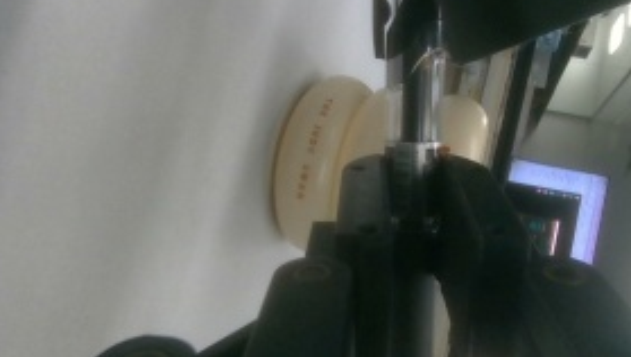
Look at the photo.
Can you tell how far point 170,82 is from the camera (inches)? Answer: 6.5 in
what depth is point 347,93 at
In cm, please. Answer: 25.1 cm
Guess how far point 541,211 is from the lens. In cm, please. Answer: 165.8 cm
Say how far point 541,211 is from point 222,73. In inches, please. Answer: 66.7 in
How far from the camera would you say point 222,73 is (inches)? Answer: 7.6 in
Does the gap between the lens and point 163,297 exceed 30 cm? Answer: No
